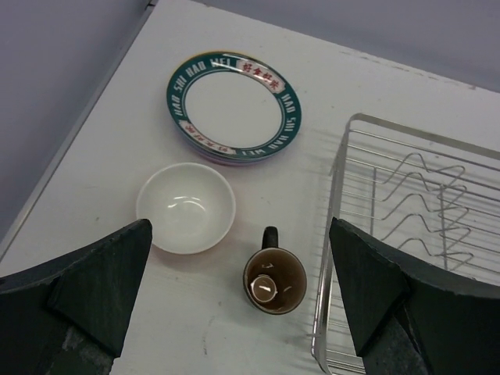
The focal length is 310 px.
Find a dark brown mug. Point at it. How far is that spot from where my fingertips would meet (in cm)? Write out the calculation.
Where the fingertips would meet: pixel (238, 240), depth ~ 14.8 cm
Dark brown mug: pixel (275, 280), depth ~ 38.3 cm
Forward = object depth - fingertip depth = 38.3 - 14.8 = 23.5 cm
Right of the fingertips ~ 3.4 cm
Down from the fingertips ~ 9.0 cm
Straight-line distance = sqrt(forward**2 + right**2 + down**2) = sqrt(23.5**2 + 3.4**2 + 9.0**2) = 25.4 cm
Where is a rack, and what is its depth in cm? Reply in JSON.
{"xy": [420, 191], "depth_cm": 49.0}
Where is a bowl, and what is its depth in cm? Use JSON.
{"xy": [186, 199], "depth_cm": 40.3}
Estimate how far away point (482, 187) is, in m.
0.512
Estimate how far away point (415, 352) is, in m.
0.072
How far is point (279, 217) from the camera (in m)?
0.435
